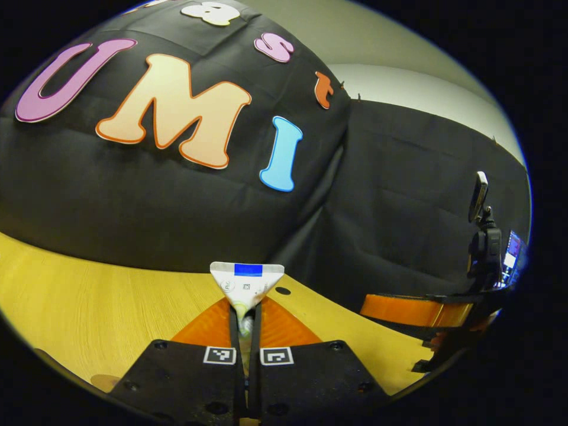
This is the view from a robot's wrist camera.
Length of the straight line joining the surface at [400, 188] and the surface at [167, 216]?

37.8 in

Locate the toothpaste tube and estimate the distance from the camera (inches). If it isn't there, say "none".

[246, 283], 4.5 in

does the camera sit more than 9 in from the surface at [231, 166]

yes

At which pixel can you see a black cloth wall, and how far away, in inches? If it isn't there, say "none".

[119, 207], 12.1 in

